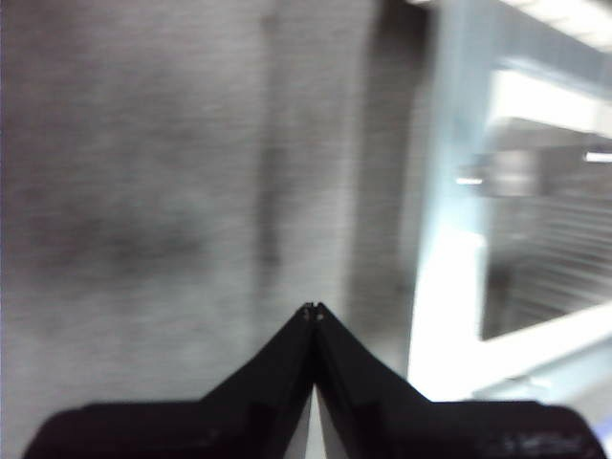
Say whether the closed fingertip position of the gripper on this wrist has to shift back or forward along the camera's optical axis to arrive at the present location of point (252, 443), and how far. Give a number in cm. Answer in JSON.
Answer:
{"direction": "back", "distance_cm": 6.5}

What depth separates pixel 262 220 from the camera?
15.5 centimetres

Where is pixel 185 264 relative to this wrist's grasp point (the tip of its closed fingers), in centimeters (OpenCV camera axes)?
(-4.3, -1.8, 2.0)

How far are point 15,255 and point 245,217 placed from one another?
0.067 m

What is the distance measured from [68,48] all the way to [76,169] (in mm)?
32

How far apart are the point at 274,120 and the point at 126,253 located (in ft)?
0.215

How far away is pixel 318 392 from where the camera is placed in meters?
0.112

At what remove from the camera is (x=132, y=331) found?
5.41 inches

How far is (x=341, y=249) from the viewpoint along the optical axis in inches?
6.96

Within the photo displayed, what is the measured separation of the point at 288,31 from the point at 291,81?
0.016 m

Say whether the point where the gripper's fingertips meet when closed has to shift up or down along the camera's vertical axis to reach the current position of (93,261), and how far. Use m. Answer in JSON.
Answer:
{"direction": "up", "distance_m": 0.020}

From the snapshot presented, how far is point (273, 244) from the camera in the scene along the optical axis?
0.521 feet

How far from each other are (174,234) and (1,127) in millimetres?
53

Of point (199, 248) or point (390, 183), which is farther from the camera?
point (390, 183)

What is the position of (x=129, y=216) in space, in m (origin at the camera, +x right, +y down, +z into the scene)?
(-0.055, -0.004, 0.131)

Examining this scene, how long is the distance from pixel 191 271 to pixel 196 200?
0.024m

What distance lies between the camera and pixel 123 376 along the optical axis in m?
0.139

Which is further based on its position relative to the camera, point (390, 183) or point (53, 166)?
point (390, 183)

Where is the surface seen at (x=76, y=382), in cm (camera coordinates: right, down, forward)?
(-7.1, 4.6, 13.1)

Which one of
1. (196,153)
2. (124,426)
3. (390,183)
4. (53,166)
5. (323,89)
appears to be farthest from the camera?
(390,183)

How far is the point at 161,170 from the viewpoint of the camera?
13.3 cm

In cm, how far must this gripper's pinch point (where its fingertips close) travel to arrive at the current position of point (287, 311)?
4.6

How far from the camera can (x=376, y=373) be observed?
0.088m

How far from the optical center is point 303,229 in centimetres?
16.5

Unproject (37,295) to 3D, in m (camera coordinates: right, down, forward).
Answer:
(-0.076, 0.018, 0.121)

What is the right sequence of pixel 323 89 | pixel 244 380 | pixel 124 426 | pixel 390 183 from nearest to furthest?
1. pixel 124 426
2. pixel 244 380
3. pixel 323 89
4. pixel 390 183

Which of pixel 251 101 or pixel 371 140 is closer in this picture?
pixel 251 101
